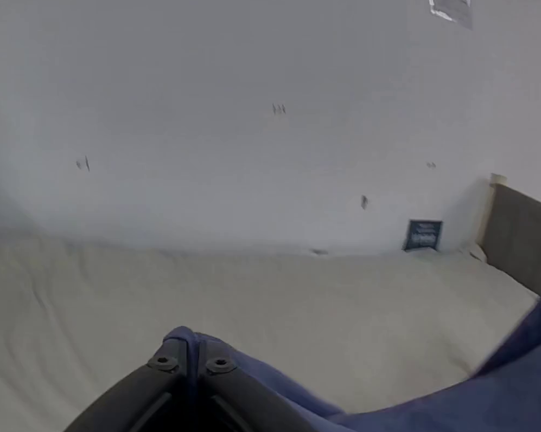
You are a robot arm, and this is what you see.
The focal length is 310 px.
viewer distance to the surface at (207, 227):
1018 mm
more distant of the surface at (260, 313) / the surface at (236, 177):
the surface at (236, 177)
depth of the surface at (431, 111):
1012 mm
the surface at (155, 205) z-depth:
963 mm
range to the surface at (210, 104):
885 mm
